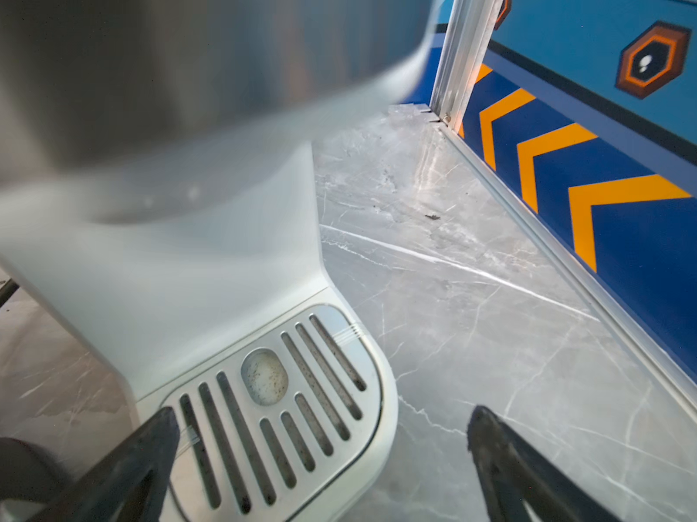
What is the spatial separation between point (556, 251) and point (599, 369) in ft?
0.503

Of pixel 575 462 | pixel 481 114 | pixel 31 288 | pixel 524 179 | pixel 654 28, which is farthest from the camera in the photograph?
pixel 481 114

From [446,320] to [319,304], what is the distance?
90mm

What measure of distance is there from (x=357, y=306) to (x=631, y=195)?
250mm

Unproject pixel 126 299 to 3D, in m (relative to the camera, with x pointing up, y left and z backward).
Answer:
(-0.015, 0.093, -0.114)

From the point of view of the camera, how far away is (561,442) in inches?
6.59

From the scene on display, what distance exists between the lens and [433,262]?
239mm

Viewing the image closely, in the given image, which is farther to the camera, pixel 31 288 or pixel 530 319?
pixel 530 319

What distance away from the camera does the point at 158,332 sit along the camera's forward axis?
0.135 meters

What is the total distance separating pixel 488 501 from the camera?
0.090 m

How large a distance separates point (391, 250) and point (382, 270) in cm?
2.2

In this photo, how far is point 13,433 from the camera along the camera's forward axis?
14.3 centimetres

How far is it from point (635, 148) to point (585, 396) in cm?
19.9

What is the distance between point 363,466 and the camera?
0.449 ft

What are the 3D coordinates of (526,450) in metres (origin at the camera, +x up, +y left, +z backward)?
(-0.044, -0.044, -0.078)

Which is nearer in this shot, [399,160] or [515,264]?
[515,264]

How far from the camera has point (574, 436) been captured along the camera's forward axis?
0.170 meters

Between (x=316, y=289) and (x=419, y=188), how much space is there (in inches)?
6.69

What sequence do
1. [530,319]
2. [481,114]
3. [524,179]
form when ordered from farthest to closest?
[481,114] > [524,179] > [530,319]

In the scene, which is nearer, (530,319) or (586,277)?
(530,319)

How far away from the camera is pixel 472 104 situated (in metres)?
0.431

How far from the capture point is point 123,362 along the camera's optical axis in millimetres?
133

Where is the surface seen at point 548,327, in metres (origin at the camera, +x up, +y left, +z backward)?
(-0.041, -0.133, -0.210)
